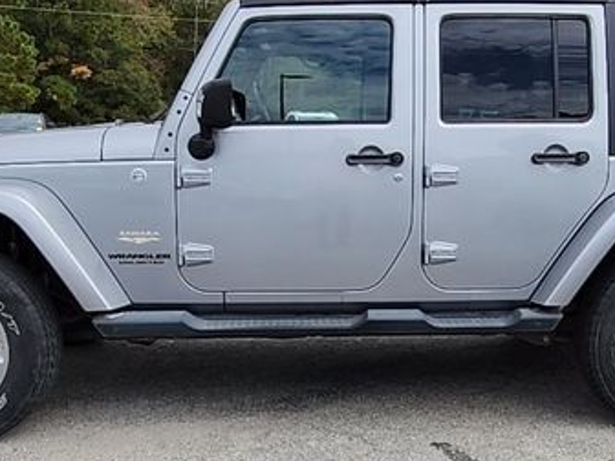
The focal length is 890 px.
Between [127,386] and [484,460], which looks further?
[127,386]

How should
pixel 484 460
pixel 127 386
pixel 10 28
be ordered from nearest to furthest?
pixel 484 460
pixel 127 386
pixel 10 28

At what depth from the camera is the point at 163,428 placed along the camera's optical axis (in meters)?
4.23

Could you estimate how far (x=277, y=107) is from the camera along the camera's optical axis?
13.5 feet

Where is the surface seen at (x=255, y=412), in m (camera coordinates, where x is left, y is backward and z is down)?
(0.26, -4.41, 0.90)

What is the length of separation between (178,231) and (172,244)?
0.21 feet

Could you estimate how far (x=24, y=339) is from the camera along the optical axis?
3987 mm

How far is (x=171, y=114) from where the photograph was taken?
4.12 metres

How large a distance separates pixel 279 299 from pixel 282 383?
0.86 m

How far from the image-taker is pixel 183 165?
406 cm

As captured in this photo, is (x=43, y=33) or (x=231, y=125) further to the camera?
(x=43, y=33)

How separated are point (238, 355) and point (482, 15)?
2.52 meters

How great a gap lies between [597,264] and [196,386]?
222 centimetres

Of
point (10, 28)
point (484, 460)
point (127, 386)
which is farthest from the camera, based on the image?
point (10, 28)

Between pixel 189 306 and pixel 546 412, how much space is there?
1841mm

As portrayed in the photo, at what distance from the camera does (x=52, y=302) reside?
4.29 meters

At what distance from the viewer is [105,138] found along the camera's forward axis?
419cm

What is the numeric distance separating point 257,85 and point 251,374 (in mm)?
1753

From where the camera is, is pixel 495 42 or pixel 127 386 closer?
pixel 495 42

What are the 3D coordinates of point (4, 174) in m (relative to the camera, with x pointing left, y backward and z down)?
(1.34, -4.06, -0.25)

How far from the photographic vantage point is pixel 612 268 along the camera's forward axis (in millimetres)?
4153

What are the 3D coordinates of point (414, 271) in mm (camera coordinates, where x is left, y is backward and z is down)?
(-505, -4148, 194)

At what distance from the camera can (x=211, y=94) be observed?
3.91m
